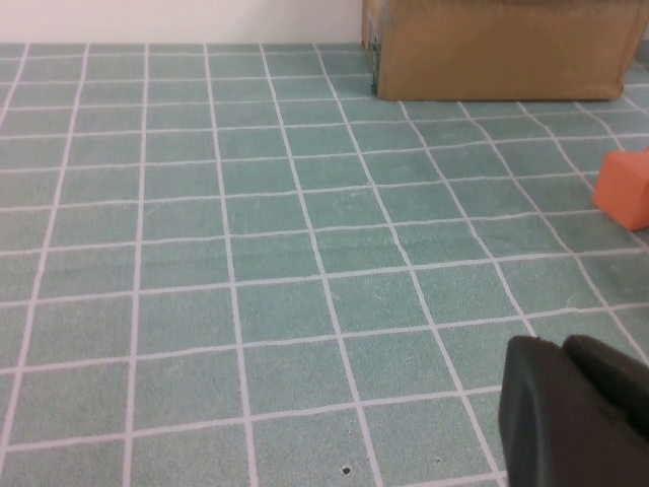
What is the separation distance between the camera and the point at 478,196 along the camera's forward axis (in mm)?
395

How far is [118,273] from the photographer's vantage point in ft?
1.064

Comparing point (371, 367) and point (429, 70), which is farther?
point (429, 70)

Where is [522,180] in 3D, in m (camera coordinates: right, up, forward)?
(0.134, 0.052, 0.412)

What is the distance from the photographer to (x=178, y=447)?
251 mm

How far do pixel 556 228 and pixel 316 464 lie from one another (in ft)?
0.706

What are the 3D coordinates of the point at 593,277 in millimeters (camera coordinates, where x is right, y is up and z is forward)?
(151, -11, 343)

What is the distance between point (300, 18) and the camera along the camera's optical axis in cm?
54.0

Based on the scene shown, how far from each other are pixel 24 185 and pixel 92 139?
0.061 metres

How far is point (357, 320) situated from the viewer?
0.308 meters

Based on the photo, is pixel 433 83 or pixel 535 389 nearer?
pixel 535 389

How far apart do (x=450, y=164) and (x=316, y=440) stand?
0.234 meters

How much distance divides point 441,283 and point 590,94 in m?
0.262

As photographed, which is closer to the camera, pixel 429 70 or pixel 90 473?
pixel 90 473

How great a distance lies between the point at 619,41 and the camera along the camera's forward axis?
46.5 centimetres

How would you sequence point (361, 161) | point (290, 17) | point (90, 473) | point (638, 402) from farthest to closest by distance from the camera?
point (290, 17) > point (361, 161) > point (90, 473) > point (638, 402)

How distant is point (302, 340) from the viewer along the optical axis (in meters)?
0.296

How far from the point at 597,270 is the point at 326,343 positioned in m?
0.165

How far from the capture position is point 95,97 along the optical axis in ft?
1.514

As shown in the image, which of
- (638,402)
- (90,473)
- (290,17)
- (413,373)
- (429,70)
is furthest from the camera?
(290,17)

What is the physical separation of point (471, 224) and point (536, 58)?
0.178 metres

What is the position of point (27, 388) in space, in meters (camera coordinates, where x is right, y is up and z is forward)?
(-0.127, -0.057, 0.269)

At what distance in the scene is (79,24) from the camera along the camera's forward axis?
0.516 meters
